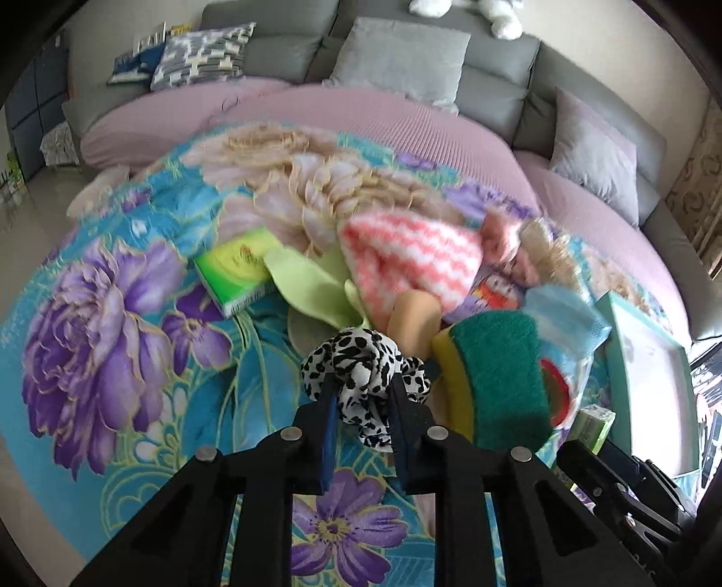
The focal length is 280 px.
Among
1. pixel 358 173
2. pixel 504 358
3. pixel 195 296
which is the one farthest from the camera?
pixel 358 173

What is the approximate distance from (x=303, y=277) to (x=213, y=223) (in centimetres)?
12.0

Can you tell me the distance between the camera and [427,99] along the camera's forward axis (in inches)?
23.83

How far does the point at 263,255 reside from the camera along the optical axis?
0.612 feet

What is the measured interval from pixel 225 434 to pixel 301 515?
6.4 cm

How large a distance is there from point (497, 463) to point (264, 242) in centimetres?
19.5

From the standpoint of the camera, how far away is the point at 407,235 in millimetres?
190

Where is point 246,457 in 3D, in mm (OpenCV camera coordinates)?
(-33, 43, 69)

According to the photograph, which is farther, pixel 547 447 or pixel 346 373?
pixel 547 447

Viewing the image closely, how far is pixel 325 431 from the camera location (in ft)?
0.265

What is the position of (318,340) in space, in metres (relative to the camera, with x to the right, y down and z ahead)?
(-0.028, 0.020, 0.186)

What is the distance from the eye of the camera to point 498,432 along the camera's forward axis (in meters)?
0.133

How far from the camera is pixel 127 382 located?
13.5cm

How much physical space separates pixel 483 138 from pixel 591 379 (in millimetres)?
618

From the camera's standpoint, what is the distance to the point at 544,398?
14.8 cm

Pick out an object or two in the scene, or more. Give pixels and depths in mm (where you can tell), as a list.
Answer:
- black-and-white spotted scrunchie (361, 366): 111 mm
- lime cloth (312, 284): 181 mm
- pink-and-white striped fuzzy cloth (410, 262): 183 mm
- green-and-yellow sponge (496, 379): 143 mm
- grey sofa (498, 56)
- floral blanket (113, 316)

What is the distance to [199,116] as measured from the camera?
18.96 inches

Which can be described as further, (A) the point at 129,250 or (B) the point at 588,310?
(A) the point at 129,250
